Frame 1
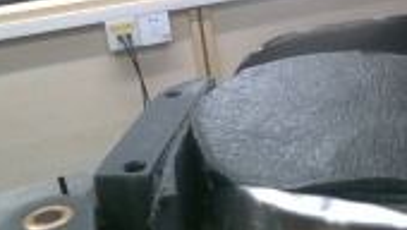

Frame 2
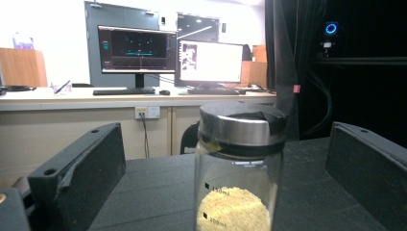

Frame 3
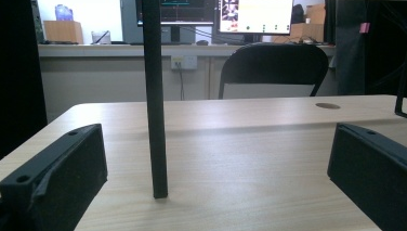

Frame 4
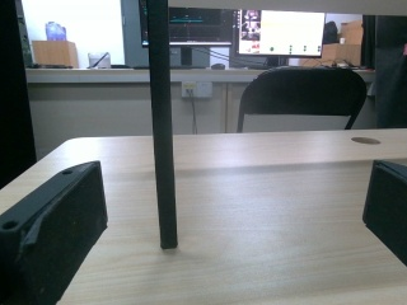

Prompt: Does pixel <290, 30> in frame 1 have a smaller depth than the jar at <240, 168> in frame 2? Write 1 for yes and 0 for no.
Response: 0

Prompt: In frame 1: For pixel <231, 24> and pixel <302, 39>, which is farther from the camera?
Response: pixel <231, 24>

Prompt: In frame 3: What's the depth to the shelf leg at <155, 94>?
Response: about 0.6 feet

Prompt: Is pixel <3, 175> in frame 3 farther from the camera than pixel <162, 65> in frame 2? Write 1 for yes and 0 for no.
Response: 0

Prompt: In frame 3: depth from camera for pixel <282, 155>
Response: about 1.0 feet

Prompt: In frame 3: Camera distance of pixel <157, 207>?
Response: about 0.7 feet

